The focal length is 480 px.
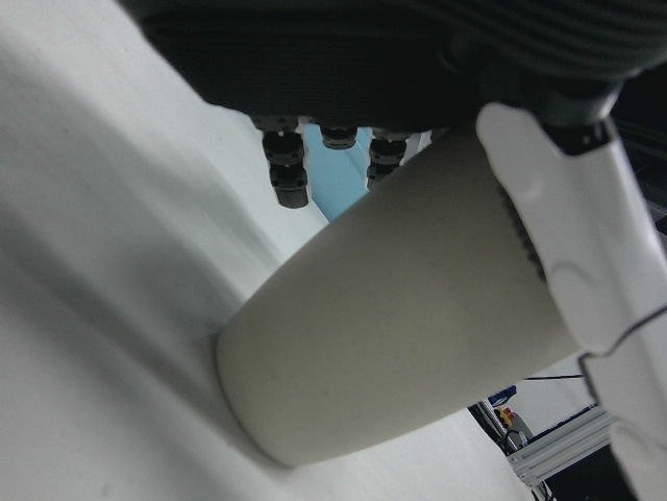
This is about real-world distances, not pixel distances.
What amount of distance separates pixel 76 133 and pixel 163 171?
0.166ft

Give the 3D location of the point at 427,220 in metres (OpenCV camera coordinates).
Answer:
(0.020, -0.006, 0.106)

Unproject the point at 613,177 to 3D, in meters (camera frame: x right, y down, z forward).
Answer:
(0.040, -0.010, 0.070)

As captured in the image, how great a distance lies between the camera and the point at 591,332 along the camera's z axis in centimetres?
7.7

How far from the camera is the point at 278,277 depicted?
0.135 metres

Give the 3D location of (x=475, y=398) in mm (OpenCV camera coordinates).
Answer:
(34, 36, 117)

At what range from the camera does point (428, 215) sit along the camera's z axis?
4.16 inches

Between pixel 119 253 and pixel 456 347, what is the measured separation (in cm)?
10.0

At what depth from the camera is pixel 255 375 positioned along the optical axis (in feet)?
0.439

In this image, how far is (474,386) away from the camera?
0.113 metres

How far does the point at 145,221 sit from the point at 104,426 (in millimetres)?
85

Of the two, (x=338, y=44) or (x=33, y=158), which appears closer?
(x=338, y=44)

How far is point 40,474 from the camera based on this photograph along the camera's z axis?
81mm

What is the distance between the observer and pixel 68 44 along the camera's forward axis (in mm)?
201

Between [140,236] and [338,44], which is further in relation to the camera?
[140,236]

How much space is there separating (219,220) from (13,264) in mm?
138

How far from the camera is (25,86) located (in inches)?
5.93

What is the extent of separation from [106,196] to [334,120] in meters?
0.094

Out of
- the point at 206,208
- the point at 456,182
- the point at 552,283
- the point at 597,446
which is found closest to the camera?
the point at 552,283

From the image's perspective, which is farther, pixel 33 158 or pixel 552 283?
pixel 33 158

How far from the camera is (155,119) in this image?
244mm

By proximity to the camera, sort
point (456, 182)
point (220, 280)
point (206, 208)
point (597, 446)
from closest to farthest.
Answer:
point (456, 182) → point (220, 280) → point (206, 208) → point (597, 446)

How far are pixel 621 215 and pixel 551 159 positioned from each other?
1.3 centimetres
